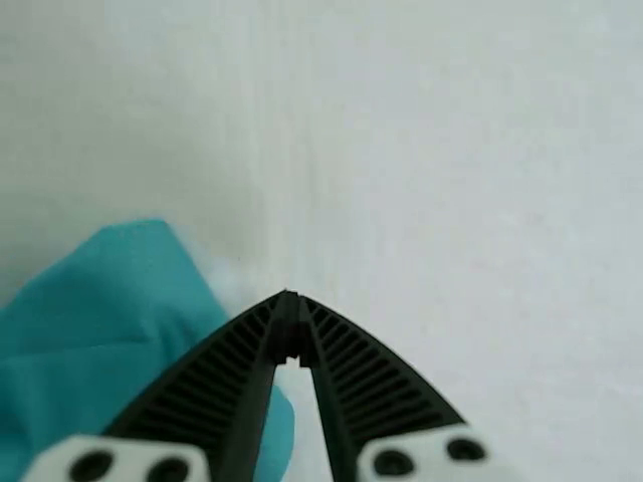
- what is distance between the teal shirt seen at <101, 341> and the spot at pixel <258, 194>
A rough figure will do. Reply in plain English.
- That's roughly 6 cm.
- Does the teal shirt seen at <101, 341> fall at a range of less than 6 cm from the camera? True or false?
- false
- Does the spot at pixel <455, 219> sit beyond the 30 cm mark from the camera? True or false?
- false
- What's the camera depth reading for the spot at pixel <105, 143>? A rough figure will do. Reply in plain English.
- The depth is 14 cm.
- Find the distance between the spot at pixel <455, 219> and the spot at pixel <105, 143>. A rough figure will do. Reply in plain English.
- Close to 11 cm.
- What's the distance to the spot at pixel <626, 422> from the camera position? A rough figure will do. Reply in plain English.
- 16 cm.
- Camera-to-spot at pixel <359, 69> range? A rough figure will do. Reply in plain English.
- About 13 cm.
